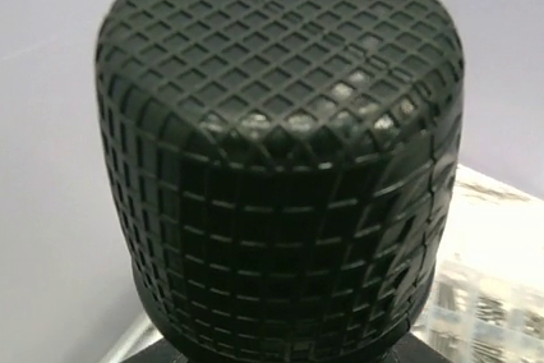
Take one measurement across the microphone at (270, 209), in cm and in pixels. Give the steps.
Physical span ≈ 4.4 cm
Edge pixels: (118, 209), (446, 209)
Apparent span = 446 - 118 = 328 px
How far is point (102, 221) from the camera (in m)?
0.433
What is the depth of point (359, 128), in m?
0.053
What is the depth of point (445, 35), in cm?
6.2
